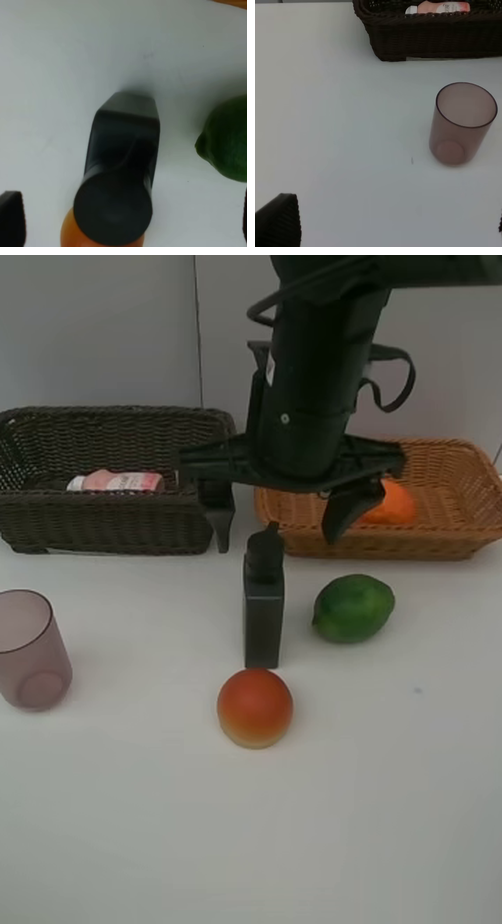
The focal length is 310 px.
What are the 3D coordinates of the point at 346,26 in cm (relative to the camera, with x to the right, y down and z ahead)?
(-5.9, -18.2, 58.9)

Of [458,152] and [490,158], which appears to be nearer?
[458,152]

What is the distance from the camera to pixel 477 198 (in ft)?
1.241

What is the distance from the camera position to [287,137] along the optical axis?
1.420 feet

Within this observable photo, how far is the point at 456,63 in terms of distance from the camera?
1.742ft

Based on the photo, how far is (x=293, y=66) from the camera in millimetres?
519

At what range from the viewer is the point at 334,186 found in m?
0.389

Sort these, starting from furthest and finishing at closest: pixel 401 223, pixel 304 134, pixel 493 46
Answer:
pixel 493 46, pixel 304 134, pixel 401 223

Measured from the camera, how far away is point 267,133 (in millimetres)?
436

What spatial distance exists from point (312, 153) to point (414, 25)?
0.772ft

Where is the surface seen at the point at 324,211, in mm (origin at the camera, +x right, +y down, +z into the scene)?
(-63, 102, 369)

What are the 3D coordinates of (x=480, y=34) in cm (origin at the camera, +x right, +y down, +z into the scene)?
(16.0, -14.0, 48.6)

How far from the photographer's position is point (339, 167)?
0.405 m

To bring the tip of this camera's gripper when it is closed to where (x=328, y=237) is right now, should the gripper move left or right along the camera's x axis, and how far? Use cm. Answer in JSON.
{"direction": "left", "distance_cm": 6.3}

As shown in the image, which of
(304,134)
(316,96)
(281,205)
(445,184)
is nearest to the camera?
(281,205)

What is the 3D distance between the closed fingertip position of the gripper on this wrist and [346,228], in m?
0.253

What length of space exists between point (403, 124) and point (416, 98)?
0.184 feet

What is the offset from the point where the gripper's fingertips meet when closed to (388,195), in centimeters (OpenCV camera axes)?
(0.4, 5.7, 25.7)

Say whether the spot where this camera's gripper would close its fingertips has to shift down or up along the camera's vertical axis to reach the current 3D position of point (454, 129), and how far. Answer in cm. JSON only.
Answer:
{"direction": "up", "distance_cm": 2.5}

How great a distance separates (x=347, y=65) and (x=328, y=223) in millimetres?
267

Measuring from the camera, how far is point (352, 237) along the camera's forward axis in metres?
0.349

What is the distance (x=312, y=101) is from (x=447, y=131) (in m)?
0.222

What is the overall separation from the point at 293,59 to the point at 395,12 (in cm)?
21.5

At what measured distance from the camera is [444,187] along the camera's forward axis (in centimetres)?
38.7

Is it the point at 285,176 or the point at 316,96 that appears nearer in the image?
the point at 285,176

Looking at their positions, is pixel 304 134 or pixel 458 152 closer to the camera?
pixel 458 152

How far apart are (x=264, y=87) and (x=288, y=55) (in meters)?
0.078
